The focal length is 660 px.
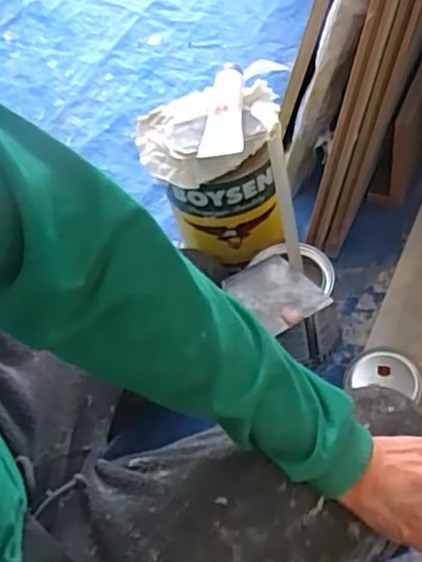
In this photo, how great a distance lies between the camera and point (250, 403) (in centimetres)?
42.1

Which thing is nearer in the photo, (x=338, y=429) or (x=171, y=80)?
(x=338, y=429)

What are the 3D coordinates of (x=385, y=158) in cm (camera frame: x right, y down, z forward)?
(24.1, -17.0, 88.4)

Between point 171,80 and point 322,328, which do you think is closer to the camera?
point 322,328

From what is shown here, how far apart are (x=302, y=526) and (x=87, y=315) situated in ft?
0.683

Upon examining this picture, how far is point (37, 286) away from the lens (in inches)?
14.90

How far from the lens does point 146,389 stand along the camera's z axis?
0.440 m

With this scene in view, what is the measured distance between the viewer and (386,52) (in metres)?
0.593

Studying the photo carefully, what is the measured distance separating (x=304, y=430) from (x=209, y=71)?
36.68 inches

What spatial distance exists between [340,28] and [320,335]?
363mm

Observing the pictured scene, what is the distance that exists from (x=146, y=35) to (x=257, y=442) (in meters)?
1.076

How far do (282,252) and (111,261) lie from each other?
421 mm

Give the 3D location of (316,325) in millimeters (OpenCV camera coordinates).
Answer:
(128, 53, 792)

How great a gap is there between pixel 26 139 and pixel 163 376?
16.1 centimetres

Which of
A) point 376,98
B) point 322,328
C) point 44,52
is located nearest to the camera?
point 376,98

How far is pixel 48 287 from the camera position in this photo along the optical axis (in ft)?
1.243

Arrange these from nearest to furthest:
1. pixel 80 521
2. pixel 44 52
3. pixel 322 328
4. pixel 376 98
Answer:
pixel 80 521
pixel 376 98
pixel 322 328
pixel 44 52

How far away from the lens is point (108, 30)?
1.351 metres

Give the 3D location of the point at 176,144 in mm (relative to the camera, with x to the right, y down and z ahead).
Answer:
(-38, -158, 765)

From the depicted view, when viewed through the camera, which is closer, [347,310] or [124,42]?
[347,310]

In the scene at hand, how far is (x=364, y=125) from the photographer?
2.243 ft

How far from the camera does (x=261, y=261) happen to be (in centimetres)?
78.8

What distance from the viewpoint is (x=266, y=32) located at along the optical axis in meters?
1.234
